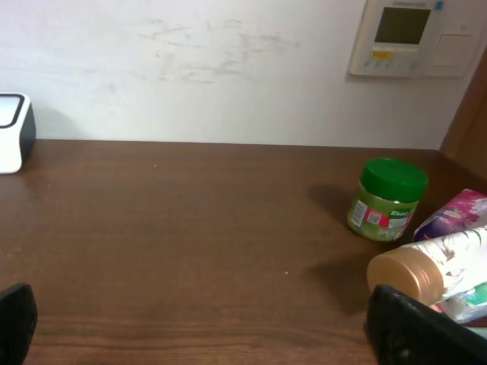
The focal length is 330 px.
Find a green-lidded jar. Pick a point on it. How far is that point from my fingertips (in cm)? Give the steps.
Where the fingertips would meet: at (197, 302), depth ≈ 9.5 cm
Green-lidded jar: at (394, 181), depth ≈ 35.1 cm
Ahead = object depth - fingertip depth = 35.1 - 9.5 = 25.6 cm
Right of the fingertips ≈ 21.1 cm
Down from the fingertips ≈ -3.4 cm
Distance = sqrt(ahead^2 + right^2 + down^2) = sqrt(25.6^2 + 21.1^2 + (-3.4)^2) = 33.3 cm
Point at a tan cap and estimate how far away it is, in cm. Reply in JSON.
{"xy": [402, 269], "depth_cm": 24.4}
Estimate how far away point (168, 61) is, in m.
0.555
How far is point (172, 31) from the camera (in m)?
0.534
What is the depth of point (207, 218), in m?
0.416
